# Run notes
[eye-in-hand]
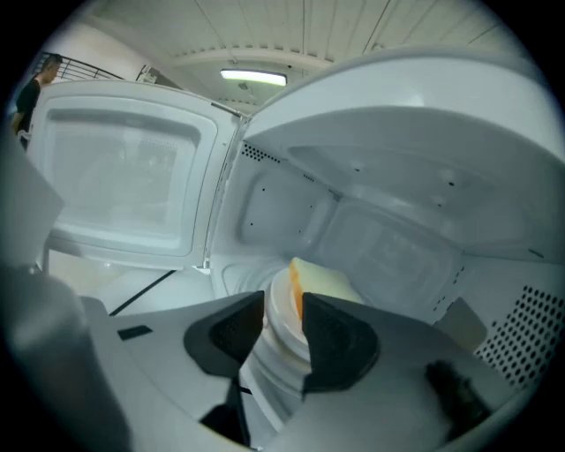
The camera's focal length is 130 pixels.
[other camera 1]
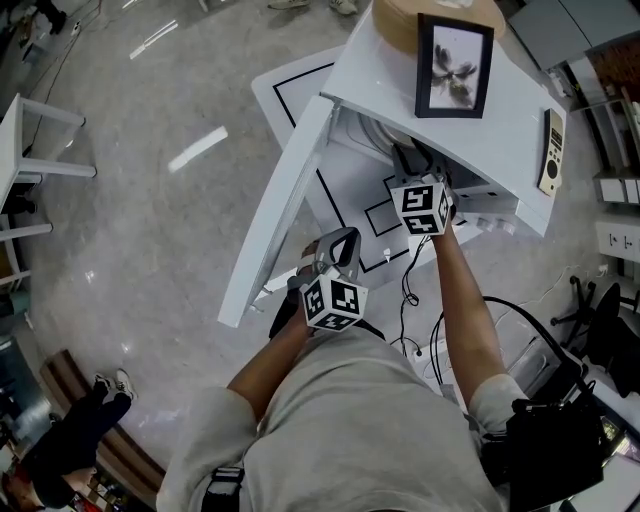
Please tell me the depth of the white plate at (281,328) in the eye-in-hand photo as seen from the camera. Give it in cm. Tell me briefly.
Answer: It's roughly 12.1cm from the lens.
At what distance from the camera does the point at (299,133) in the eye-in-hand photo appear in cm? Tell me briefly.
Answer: Maybe 7.8cm.
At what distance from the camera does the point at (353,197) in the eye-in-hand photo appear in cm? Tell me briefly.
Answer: 26.5cm or so.
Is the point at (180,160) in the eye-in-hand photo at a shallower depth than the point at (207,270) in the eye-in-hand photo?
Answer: Yes.
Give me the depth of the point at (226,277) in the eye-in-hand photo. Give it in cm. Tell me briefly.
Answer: It's 17.1cm away.
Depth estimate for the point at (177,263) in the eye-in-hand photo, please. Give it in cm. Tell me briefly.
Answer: Around 17.9cm.
